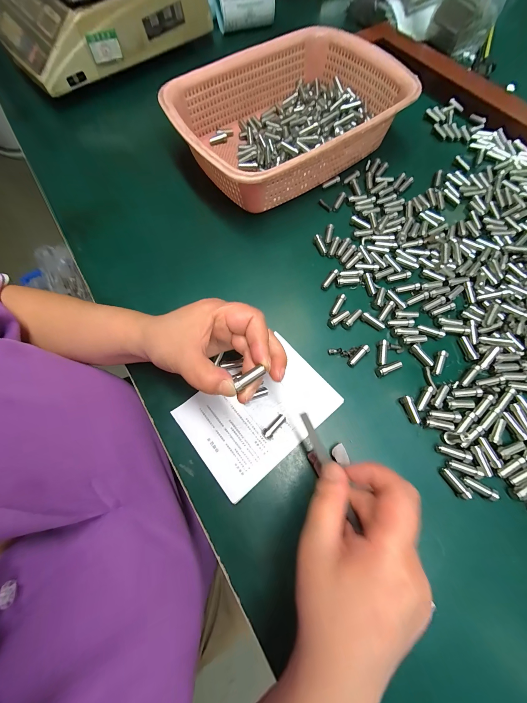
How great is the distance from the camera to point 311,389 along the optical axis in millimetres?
261

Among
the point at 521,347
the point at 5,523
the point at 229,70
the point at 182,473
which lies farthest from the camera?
the point at 229,70

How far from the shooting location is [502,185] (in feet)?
1.144

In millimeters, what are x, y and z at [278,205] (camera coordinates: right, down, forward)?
(20, -197, 344)

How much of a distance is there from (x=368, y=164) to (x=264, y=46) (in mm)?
221

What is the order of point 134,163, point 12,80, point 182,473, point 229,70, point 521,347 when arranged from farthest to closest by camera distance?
point 12,80 → point 134,163 → point 229,70 → point 521,347 → point 182,473

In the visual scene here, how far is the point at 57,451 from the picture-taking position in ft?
0.588

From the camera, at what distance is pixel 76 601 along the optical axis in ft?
0.490

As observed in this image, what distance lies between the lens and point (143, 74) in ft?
1.532

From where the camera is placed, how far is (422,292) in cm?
29.4

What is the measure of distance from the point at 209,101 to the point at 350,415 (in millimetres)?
460

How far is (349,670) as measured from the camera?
0.130 metres

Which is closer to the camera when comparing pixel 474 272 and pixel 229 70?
pixel 474 272

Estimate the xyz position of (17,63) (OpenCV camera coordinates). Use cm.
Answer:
(-41.5, -48.6, 43.1)

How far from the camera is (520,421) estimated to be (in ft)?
0.794

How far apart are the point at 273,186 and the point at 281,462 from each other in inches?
12.14

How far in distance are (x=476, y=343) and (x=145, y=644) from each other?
0.378 meters

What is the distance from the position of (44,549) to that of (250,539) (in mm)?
144

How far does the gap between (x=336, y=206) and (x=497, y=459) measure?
334 mm

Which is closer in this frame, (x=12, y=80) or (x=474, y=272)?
(x=474, y=272)

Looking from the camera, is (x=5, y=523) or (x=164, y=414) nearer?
(x=5, y=523)

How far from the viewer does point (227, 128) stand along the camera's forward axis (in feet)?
1.322

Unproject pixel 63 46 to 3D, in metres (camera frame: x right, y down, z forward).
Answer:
(-0.313, -0.475, 0.399)
